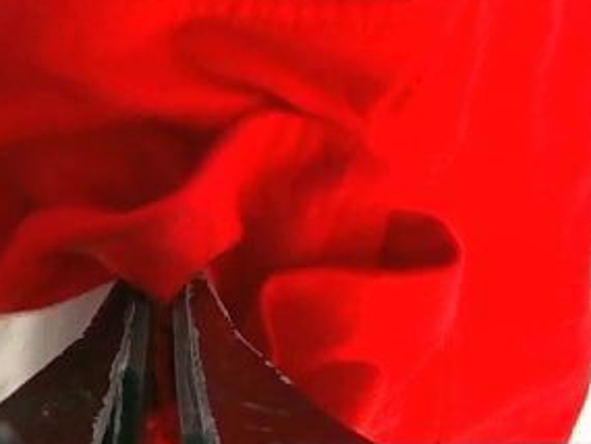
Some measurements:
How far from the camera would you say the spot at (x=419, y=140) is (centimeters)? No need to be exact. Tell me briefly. I'd estimate 19 centimetres.
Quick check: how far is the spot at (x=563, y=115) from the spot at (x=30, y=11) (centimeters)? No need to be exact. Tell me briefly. 17 centimetres
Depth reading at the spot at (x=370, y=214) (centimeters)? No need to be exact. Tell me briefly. It's 18 centimetres away.
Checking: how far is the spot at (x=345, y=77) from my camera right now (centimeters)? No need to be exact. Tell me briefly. I'd say 16 centimetres.
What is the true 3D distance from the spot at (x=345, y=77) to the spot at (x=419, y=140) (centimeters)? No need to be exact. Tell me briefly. Just about 3 centimetres.
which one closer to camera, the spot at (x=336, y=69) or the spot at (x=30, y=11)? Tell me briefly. The spot at (x=30, y=11), by the look of it.
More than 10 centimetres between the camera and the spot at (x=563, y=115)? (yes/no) yes
